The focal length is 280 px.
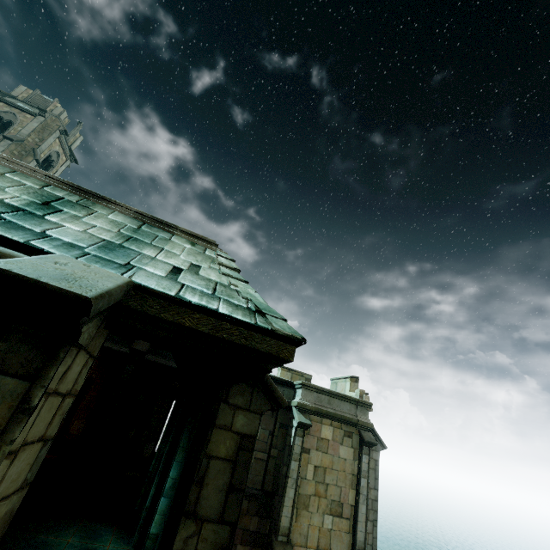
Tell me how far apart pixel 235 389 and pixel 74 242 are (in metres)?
3.11

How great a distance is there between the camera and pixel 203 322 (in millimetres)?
2824

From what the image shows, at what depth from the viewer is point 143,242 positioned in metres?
3.65

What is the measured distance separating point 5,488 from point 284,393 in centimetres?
1361

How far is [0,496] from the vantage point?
186cm

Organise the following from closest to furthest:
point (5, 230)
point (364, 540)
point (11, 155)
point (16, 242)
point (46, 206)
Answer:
1. point (5, 230)
2. point (16, 242)
3. point (46, 206)
4. point (364, 540)
5. point (11, 155)

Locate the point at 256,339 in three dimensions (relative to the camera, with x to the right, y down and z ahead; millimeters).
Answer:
(-198, 697, 2953)

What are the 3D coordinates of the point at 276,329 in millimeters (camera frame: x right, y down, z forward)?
(14, 605, 3047)

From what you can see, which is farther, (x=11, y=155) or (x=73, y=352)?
(x=11, y=155)

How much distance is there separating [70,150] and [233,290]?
40756 mm

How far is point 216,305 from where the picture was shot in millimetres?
2965

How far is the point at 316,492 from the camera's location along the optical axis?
12.3 metres

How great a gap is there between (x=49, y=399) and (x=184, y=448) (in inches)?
223

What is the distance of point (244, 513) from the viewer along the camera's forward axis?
1184 centimetres

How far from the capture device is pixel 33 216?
3.03 m

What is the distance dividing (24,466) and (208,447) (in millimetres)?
2441

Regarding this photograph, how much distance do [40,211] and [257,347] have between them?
2976 millimetres

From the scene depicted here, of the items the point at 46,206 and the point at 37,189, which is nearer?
the point at 46,206

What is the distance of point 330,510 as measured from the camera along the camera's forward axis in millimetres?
12234

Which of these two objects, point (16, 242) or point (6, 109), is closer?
point (16, 242)

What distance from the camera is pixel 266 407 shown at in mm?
4566

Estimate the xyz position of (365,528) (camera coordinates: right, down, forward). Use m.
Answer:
(4.05, 11.31, 12.29)

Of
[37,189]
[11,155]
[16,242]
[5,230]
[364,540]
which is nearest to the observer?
[5,230]
